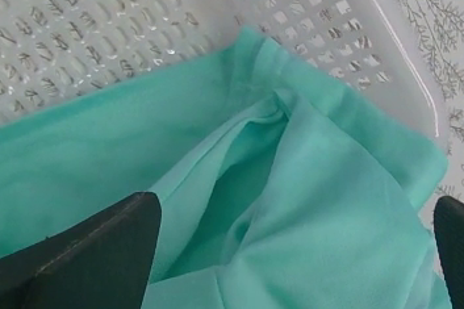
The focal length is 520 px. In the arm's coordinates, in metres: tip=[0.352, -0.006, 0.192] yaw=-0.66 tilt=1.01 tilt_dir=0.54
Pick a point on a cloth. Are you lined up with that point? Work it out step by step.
Cloth: at (291, 285)
Going straight down, the gripper lands at: (186, 187)
Error right in the picture ≈ 0.029 m
Error up in the picture ≈ -0.039 m
Picture right, in the arm's axes = (cos(yaw), sin(yaw)) = (cos(-0.66), sin(-0.66)) = (0.790, -0.613)
Picture up, in the arm's axes = (-sin(yaw), cos(yaw)) = (0.613, 0.790)
Move = error right × picture right + error up × picture up = 0.029 × (0.790, -0.613) + (-0.039) × (0.613, 0.790) = (-0.001, -0.049) m
New position = tip + move = (0.352, -0.006) + (-0.001, -0.049) = (0.351, -0.055) m
Distance to move = √((-0.001)² + (-0.049)²) = 0.049 m
Lined up (within 0.02 m)? 0.049 ≥ 0.02, so no
